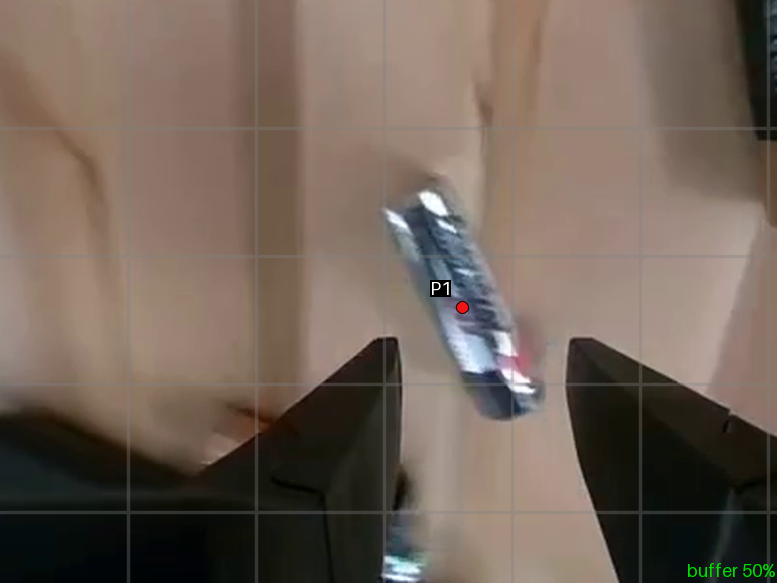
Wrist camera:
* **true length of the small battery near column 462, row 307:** 52 mm
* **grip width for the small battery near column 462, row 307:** 14 mm
